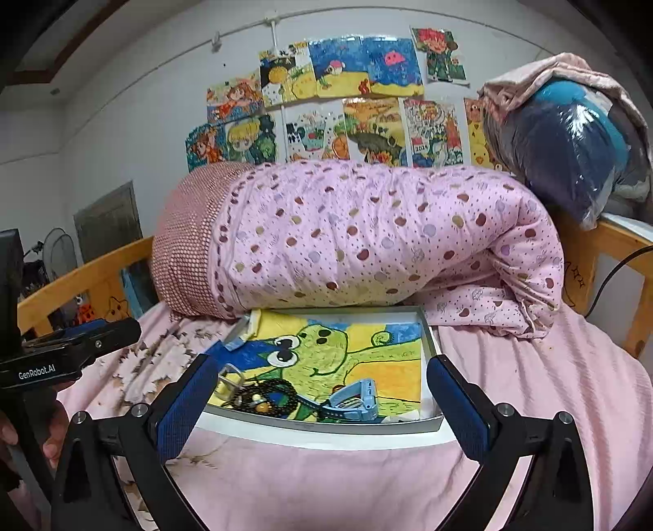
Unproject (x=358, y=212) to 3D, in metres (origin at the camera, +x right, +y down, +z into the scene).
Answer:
(0.062, -0.123, 0.413)

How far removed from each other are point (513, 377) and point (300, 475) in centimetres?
31.3

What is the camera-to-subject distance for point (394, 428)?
241mm

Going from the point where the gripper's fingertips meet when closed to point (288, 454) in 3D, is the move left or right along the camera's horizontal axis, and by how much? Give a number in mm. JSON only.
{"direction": "left", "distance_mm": 40}

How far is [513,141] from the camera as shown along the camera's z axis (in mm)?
372

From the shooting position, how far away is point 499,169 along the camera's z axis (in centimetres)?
91.5

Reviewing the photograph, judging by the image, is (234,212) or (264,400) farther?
(234,212)

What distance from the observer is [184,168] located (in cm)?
107.7

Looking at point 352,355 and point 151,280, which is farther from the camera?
point 151,280

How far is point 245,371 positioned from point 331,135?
1.002m

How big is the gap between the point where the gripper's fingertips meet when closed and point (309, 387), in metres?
0.245

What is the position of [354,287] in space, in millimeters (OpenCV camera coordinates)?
(52, 5, 407)

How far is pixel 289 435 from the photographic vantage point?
0.892 feet

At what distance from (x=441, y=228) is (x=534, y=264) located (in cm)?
18.2

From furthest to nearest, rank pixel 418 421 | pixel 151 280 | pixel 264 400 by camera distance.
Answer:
1. pixel 151 280
2. pixel 264 400
3. pixel 418 421

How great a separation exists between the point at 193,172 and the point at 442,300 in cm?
75.6

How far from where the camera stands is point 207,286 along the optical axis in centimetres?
48.2

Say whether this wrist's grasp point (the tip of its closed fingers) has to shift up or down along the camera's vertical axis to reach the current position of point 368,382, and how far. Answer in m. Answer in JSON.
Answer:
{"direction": "down", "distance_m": 0.083}

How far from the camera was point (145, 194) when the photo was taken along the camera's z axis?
114.8cm

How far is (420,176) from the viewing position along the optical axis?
0.457 m

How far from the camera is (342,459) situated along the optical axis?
231 millimetres

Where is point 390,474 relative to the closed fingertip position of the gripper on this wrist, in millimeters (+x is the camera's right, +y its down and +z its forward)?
(71, 162, 72)

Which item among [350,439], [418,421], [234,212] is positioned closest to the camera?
[418,421]

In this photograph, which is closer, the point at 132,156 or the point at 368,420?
the point at 368,420

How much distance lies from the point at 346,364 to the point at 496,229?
319 mm

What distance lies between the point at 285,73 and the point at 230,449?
1.323m

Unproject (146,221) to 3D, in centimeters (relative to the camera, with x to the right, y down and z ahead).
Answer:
(-105.9, -38.2, 121.5)
